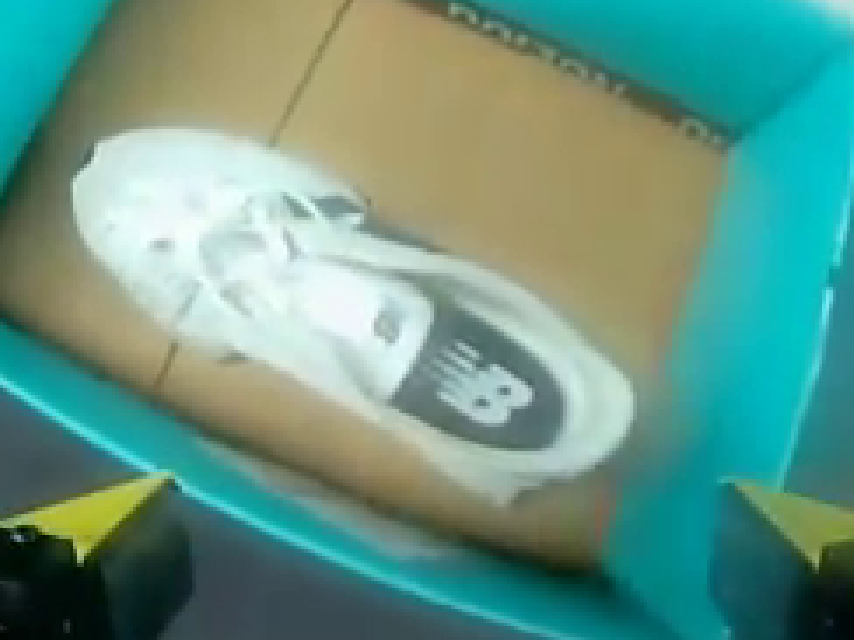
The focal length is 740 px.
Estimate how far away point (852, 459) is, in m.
0.401
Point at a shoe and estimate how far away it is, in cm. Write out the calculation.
Pixel: (239, 246)
Opposite edges: (309, 387), (391, 228)
Apparent size = sqrt((391 - 309)^2 + (387 - 228)^2) = 179 px
Actual size: about 7.5 cm
Distance from the camera = focal length * actual size / apparent size = 740 * 7.5 / 179 = 31.0 cm
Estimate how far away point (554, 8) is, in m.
0.387
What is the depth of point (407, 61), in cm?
43.3
